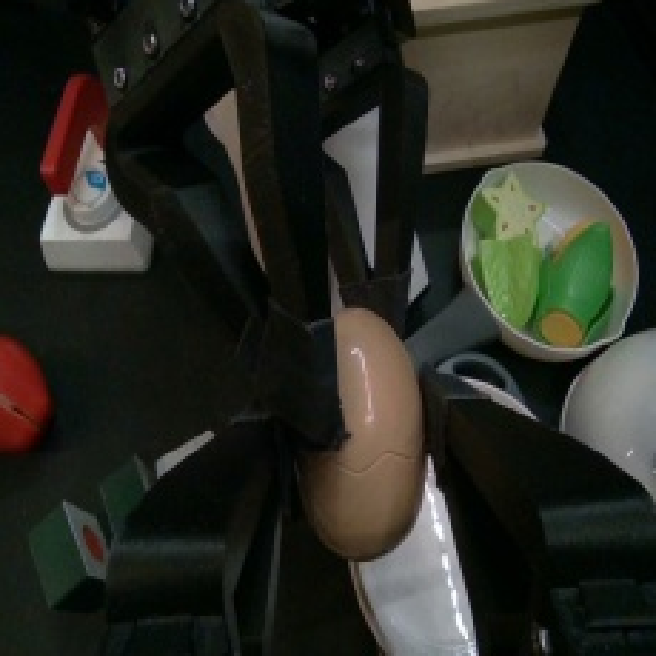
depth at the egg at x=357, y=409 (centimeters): 11.1
